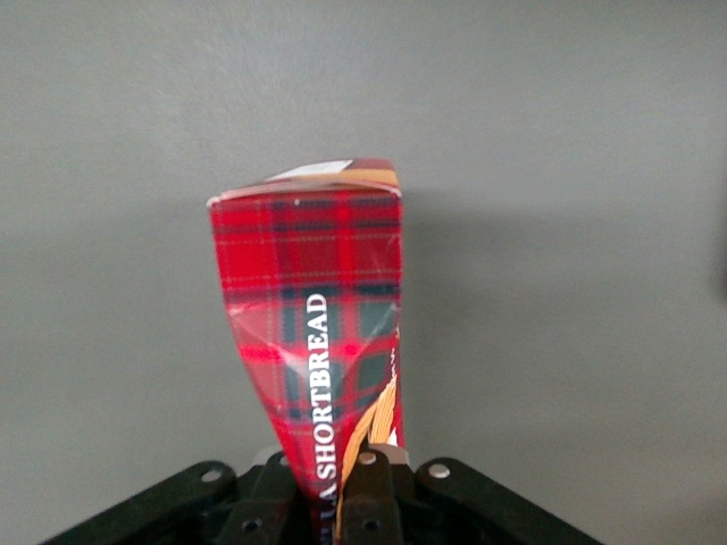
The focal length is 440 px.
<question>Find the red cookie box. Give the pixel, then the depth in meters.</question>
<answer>(319,329), 0.093m</answer>
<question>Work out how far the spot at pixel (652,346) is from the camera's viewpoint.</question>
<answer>It's roughly 0.354m from the lens.</answer>
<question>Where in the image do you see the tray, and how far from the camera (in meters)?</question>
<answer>I can't tell, because I don't see any tray.</answer>
